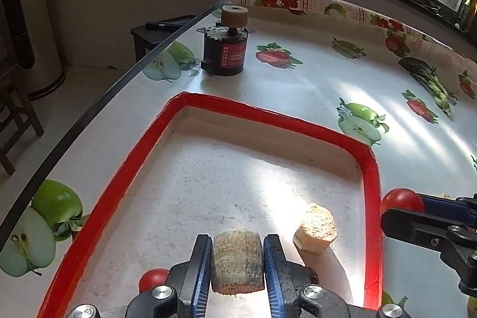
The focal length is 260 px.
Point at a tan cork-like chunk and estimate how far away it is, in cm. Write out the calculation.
Location: (238, 261)
Opposite edges: (235, 229), (238, 294)
Size in pixels = √((238 - 235)² + (294 - 229)²) = 65 px
Physical size ≈ 2.9 cm
Depth = focal length × physical size / size in pixels = 260 × 2.9 / 65 = 11.6 cm
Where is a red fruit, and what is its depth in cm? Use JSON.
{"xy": [153, 277], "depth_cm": 14.4}
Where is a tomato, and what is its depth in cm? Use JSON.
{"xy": [401, 199], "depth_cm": 14.2}
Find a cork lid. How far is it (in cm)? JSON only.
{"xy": [235, 17], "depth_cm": 28.0}
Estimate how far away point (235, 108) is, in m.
0.254
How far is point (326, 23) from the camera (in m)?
0.491
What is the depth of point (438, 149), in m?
0.307
